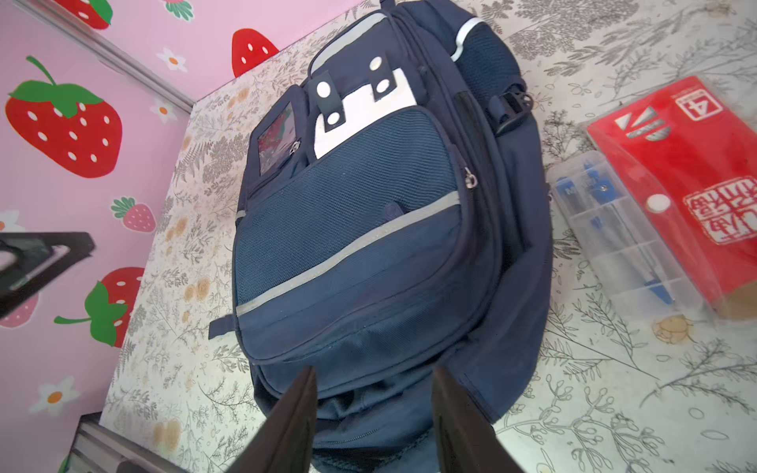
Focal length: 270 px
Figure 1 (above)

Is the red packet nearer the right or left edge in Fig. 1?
right
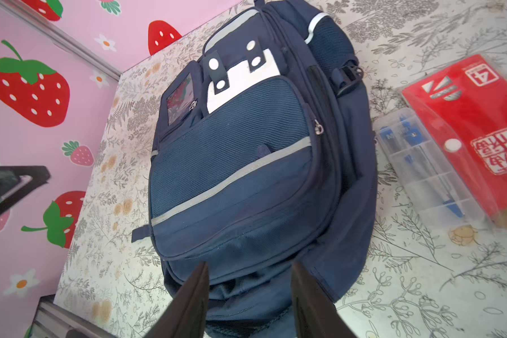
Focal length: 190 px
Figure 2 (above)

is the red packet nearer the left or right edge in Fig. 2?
right
